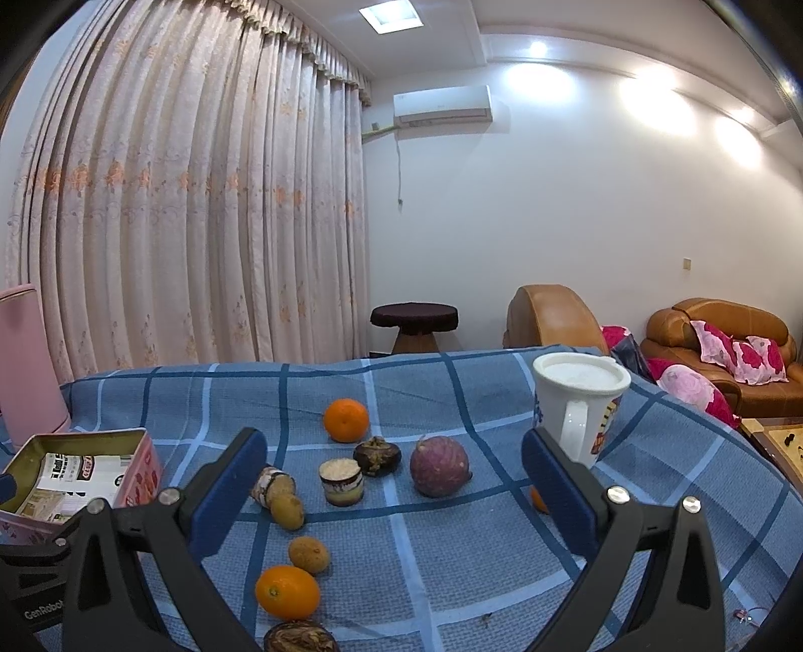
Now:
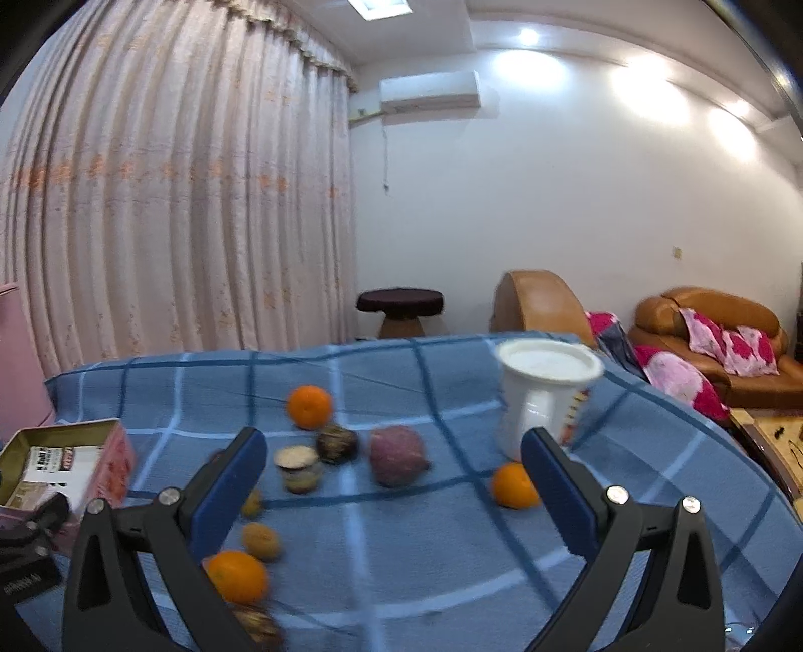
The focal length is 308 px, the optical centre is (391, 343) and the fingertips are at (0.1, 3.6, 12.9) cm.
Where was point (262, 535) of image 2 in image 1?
[310, 548]
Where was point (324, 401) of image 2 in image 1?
[361, 414]
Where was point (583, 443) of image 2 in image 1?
[611, 451]
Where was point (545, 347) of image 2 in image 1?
[575, 360]
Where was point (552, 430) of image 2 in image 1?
[586, 439]
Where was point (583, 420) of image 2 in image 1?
[611, 428]
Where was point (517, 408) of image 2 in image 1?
[554, 418]
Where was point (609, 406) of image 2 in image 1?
[633, 415]
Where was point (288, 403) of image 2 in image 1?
[324, 416]
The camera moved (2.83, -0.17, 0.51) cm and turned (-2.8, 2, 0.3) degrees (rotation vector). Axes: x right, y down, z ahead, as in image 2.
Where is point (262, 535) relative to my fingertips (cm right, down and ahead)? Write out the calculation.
In image 1: (310, 548)
Lens distortion: too large to triangulate
Estimated depth ≈ 15.8 cm
Right of the camera ≈ -8.4 cm
Down from the camera ≈ 12.4 cm
From the fingertips = (right, down, depth) − fingertips = (-8.4, 12.4, 15.8) − (0.1, 3.6, 12.9) = (-8.5, 8.8, 2.9) cm
Between the fingers? no
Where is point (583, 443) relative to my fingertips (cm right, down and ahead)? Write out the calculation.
In image 1: (611, 451)
Lens distortion: too large to triangulate
Estimated depth ≈ 25.8 cm
Right of the camera ≈ 19.5 cm
Down from the camera ≈ 10.2 cm
From the fingertips = (right, down, depth) − fingertips = (19.5, 10.2, 25.8) − (0.1, 3.6, 12.9) = (19.4, 6.6, 12.9) cm
Between the fingers? no
